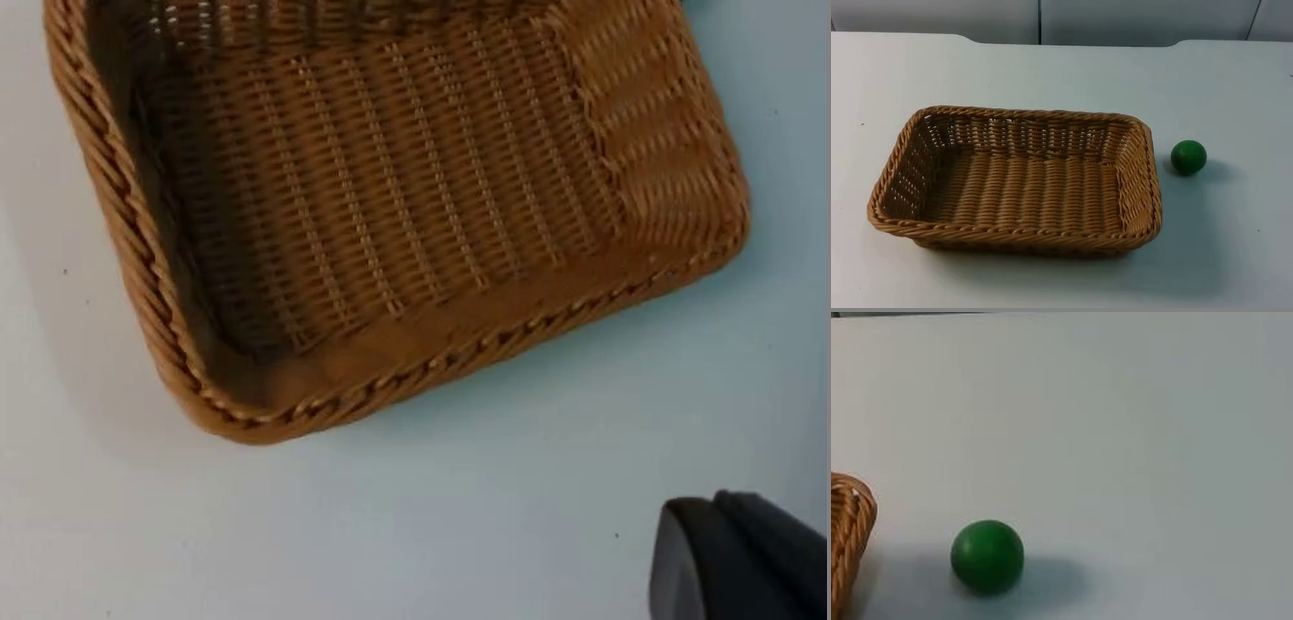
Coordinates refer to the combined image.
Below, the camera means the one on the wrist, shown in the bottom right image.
Side to side, the width of the ball at pixel 987,555 is about 1.7 inches.
The ball at pixel 987,555 appears at a camera distance of 20.5 inches.
